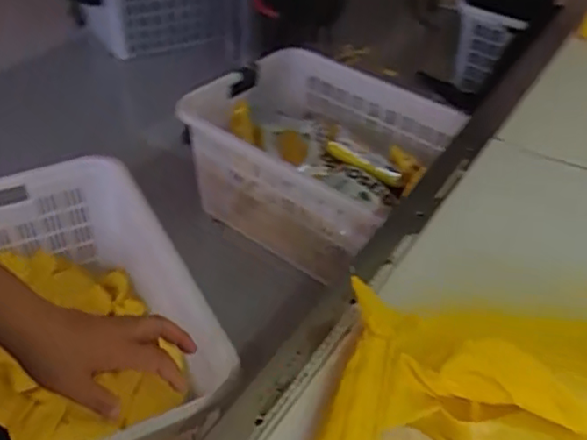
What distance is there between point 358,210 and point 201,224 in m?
0.669

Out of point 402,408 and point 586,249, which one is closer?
point 402,408

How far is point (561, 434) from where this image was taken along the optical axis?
52.3 centimetres

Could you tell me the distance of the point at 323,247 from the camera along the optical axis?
171.8cm

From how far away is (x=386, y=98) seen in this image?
1846 mm

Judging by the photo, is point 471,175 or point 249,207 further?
point 249,207

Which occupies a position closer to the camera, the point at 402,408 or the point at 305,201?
the point at 402,408

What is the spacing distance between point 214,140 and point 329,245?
430mm

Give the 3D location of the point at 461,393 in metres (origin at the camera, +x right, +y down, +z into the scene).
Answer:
(0.150, 0.155, 0.555)

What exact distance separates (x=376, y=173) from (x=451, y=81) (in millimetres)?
998

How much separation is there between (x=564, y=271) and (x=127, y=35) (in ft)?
6.533

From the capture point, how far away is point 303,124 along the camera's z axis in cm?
192.8

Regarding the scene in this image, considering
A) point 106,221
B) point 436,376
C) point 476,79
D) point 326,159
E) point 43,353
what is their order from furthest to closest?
point 476,79 > point 326,159 > point 106,221 > point 436,376 > point 43,353

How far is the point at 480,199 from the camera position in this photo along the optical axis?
113.7cm

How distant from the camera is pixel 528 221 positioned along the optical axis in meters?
1.121

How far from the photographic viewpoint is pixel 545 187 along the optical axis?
1.043 metres

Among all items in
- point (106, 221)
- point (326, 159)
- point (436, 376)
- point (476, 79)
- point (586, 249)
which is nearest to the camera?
point (436, 376)

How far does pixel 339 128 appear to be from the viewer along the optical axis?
1.853 metres

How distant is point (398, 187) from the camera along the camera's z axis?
1.796 m

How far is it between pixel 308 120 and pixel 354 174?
13.20 inches

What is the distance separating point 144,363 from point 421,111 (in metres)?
1.496

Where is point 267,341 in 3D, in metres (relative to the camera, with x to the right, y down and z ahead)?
(-0.085, 0.394, 2.024)

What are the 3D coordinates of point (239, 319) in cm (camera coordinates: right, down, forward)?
(-18.0, 32.9, 206.2)
